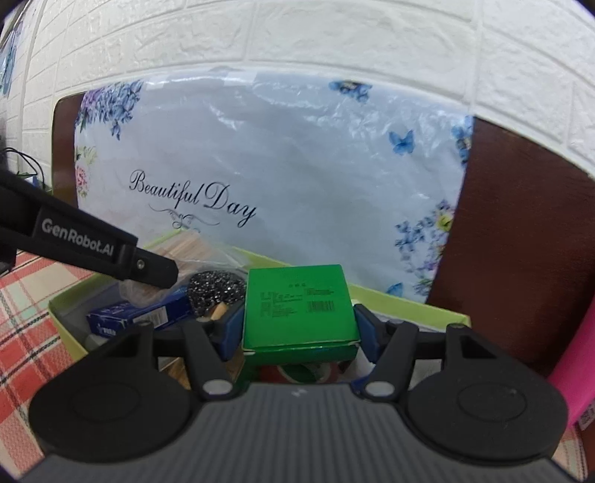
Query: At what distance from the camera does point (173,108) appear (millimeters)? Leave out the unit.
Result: 231
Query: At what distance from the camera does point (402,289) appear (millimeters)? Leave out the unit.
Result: 212
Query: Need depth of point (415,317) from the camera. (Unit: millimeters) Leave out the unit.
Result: 204
